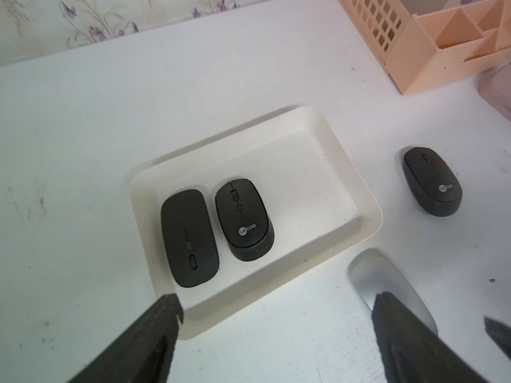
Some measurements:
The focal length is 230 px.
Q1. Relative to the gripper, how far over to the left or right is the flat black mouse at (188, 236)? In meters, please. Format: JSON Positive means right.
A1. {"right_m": -0.108}

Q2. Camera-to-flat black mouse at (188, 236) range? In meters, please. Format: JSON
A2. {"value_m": 0.281}

